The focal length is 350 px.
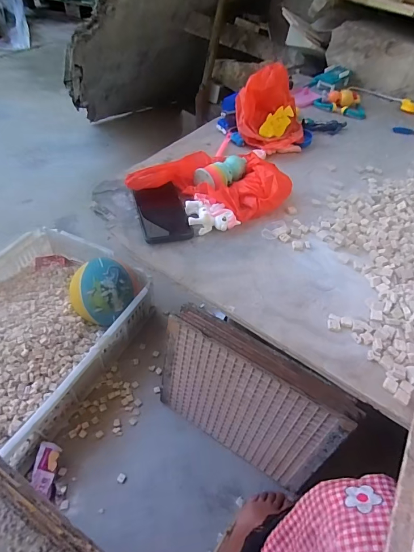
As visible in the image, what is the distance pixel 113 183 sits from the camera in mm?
662

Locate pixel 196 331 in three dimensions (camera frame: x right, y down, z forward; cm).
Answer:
(-2.0, 10.4, 65.0)

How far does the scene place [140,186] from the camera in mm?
617

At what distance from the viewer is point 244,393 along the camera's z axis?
66.1cm

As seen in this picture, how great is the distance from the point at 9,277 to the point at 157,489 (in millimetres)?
705

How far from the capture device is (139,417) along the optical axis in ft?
2.82

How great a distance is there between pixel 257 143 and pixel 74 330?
24.82 inches

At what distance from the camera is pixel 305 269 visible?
0.54 meters

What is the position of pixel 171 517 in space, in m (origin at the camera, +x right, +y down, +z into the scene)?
(-0.073, 0.501, 0.720)

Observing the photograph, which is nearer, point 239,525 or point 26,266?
point 239,525

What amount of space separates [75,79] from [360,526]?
153.4 cm

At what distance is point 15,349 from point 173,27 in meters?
1.31

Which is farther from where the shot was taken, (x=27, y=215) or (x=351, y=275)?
(x=27, y=215)

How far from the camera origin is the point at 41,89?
6.316ft

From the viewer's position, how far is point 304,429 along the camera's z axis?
0.62m

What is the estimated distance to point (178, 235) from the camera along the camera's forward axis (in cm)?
57.1

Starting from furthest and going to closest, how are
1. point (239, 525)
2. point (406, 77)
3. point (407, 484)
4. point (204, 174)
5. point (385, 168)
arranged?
point (406, 77), point (385, 168), point (239, 525), point (204, 174), point (407, 484)

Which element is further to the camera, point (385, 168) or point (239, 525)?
point (385, 168)

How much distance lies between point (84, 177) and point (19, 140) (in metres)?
0.45

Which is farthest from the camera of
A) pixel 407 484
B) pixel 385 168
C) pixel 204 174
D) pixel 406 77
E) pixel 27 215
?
pixel 27 215

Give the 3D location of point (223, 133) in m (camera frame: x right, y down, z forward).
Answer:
(0.039, -0.330, 0.805)

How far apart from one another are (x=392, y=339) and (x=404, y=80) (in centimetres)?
91.5

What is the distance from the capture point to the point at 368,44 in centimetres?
98.9
